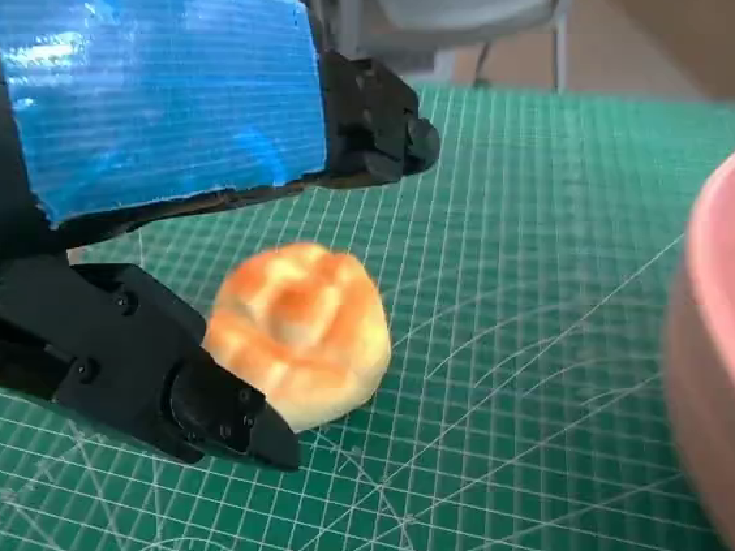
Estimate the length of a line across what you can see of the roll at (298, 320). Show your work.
Actual size ~ 7.3 cm
Opposite edges: (238, 266), (375, 389)
Size in the image = sqrt((375 - 238)**2 + (389 - 266)**2) = 184 px
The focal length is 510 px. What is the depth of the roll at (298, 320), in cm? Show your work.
Distance from the camera = focal length * actual size / size in the image = 510 * 7.3 / 184 = 20.2 cm
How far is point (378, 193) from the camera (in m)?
0.288
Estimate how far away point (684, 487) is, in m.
0.179
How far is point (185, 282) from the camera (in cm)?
25.7
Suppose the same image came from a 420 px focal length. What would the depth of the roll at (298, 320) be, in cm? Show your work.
Distance from the camera = focal length * actual size / size in the image = 420 * 7.3 / 184 = 16.7 cm
